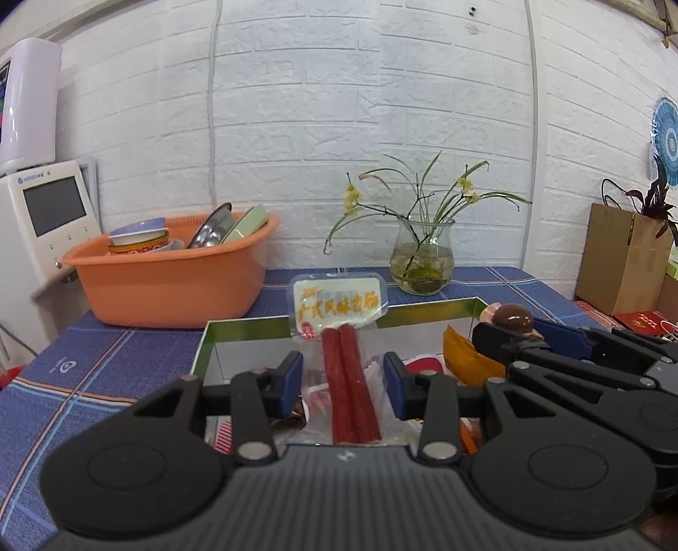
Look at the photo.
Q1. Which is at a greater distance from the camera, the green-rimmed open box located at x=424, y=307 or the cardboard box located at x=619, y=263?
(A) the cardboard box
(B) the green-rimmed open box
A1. A

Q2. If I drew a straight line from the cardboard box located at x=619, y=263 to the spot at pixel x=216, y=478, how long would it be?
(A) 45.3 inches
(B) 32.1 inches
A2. B

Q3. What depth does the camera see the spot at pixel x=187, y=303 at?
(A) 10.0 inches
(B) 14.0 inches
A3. B

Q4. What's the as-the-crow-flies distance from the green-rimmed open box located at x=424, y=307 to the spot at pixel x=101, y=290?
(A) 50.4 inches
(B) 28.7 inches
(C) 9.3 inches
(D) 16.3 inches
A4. D

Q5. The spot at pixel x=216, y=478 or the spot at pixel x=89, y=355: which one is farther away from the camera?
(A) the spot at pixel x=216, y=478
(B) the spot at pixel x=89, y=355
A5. B

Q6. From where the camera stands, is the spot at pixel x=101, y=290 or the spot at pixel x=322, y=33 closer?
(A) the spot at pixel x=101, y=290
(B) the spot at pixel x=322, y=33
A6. A

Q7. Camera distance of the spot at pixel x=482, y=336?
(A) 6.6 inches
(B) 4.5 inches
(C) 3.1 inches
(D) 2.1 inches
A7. A

